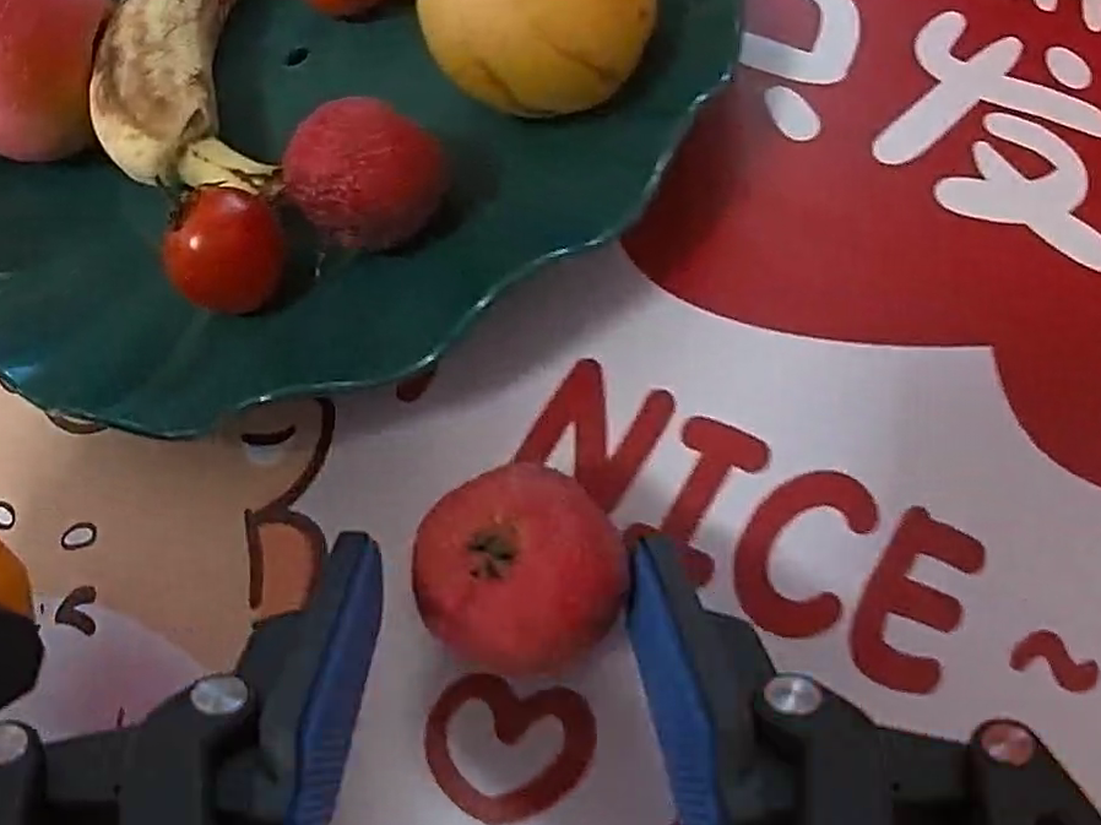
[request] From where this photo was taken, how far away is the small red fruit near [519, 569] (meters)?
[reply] It's about 0.106m away.
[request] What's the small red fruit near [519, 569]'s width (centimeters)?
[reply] About 3.2cm.
